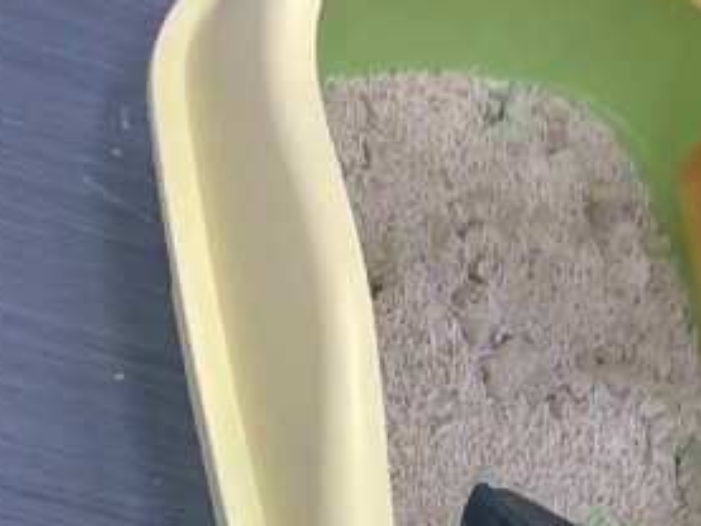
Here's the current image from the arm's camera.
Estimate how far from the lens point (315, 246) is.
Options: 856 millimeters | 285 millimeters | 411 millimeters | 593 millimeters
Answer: 285 millimeters
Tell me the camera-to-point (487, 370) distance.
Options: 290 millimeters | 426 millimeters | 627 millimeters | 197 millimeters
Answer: 426 millimeters
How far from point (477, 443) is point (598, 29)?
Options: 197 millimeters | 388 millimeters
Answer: 197 millimeters
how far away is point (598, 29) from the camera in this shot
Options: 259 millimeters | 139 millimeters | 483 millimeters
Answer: 483 millimeters
